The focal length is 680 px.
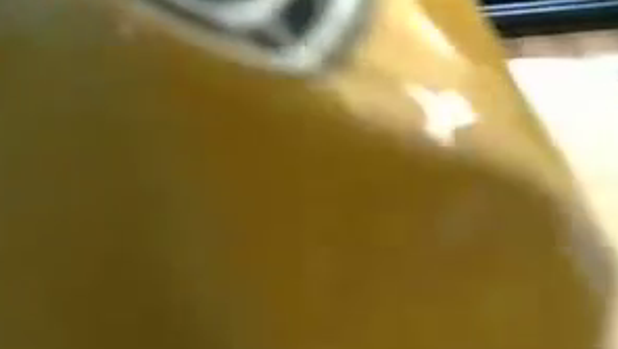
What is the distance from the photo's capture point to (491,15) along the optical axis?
1.964ft

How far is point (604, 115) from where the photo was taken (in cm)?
50.8

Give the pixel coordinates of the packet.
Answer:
[67,316]

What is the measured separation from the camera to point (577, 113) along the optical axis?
1.668 feet

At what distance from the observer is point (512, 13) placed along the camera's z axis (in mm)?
603

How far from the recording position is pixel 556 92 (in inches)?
21.00
